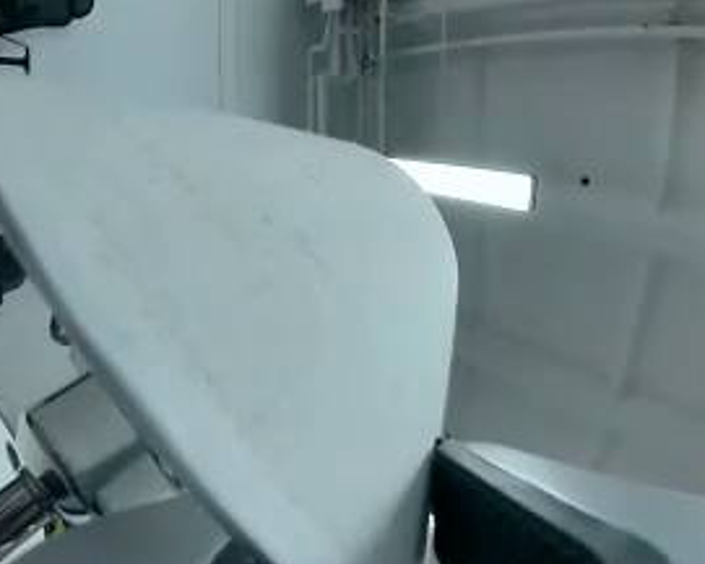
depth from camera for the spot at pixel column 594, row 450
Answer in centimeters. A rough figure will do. 283
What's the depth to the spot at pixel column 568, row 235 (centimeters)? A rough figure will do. 253
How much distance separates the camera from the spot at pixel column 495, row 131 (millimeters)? 2720
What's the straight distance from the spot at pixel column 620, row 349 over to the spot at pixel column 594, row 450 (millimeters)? 1031
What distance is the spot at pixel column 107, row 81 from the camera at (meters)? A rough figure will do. 2.49
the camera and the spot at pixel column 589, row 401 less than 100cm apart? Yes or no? No
